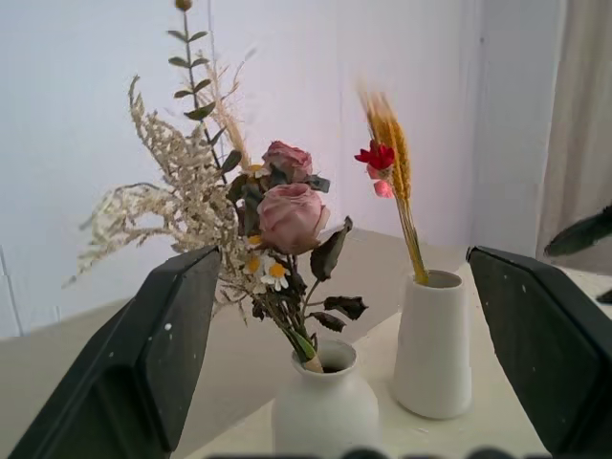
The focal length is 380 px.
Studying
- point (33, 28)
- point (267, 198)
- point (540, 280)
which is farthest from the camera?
point (33, 28)

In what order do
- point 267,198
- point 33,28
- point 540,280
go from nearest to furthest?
point 540,280
point 267,198
point 33,28

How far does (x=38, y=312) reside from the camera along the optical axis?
597mm

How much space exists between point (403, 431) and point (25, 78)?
0.668m

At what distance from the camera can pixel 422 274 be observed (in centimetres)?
36.4

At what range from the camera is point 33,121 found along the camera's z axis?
1.797 feet

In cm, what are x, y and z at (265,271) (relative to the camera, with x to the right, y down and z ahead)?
(-2.4, 2.3, 22.1)

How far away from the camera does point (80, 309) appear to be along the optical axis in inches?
25.27

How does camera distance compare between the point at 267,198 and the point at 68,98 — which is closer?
the point at 267,198

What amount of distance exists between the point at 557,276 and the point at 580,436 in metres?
0.028

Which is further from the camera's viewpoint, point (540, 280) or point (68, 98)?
point (68, 98)

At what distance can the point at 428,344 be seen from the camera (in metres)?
0.366

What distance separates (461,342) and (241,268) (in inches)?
10.25

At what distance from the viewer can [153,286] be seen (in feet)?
0.242

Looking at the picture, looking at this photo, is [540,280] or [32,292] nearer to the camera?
[540,280]

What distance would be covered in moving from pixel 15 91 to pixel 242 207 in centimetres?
50.9

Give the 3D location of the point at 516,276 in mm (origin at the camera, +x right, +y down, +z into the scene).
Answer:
(44, 9, 77)

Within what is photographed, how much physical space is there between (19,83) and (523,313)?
0.678 meters

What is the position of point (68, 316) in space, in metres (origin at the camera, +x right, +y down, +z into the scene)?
(-0.401, 0.144, 0.631)

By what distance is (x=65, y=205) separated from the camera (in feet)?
1.950

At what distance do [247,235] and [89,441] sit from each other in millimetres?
172

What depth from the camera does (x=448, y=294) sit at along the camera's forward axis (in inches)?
13.95

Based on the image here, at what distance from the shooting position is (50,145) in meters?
0.565
